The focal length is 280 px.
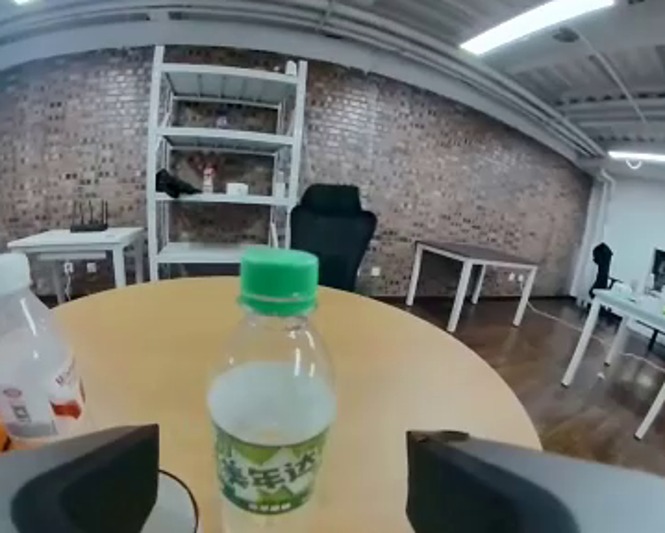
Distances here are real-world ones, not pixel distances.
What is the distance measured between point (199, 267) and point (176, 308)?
2.002 meters

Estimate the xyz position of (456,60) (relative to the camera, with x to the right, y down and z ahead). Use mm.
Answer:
(1275, -2014, 2421)

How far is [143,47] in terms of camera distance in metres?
1.778

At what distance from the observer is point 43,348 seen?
0.363 feet

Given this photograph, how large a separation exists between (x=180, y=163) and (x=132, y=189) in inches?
19.26

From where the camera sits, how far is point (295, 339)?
0.133m

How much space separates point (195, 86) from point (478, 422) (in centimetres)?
244.0

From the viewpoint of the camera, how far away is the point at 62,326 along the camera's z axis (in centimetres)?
40.1

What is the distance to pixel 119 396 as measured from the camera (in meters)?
0.279

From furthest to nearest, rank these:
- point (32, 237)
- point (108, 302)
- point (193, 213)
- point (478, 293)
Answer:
point (478, 293) → point (193, 213) → point (32, 237) → point (108, 302)

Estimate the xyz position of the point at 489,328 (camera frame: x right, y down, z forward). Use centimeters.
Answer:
(167.8, 61.8, 281.5)

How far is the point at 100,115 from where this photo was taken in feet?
5.847

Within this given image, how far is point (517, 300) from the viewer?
3989mm

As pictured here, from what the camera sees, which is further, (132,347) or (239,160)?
(239,160)

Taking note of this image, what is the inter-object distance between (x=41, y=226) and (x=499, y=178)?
16.808 ft

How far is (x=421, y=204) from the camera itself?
10.152 ft

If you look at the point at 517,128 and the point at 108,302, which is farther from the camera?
the point at 517,128
